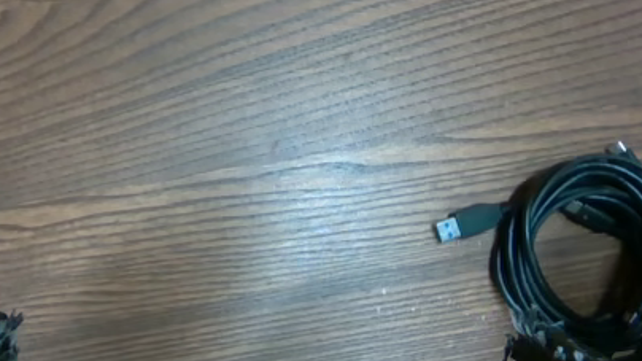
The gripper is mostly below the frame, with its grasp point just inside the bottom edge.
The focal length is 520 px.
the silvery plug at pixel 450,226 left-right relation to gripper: right
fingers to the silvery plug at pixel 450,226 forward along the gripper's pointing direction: 18.4 centimetres
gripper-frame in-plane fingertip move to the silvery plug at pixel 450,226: 10.4 centimetres right and 9.4 centimetres down
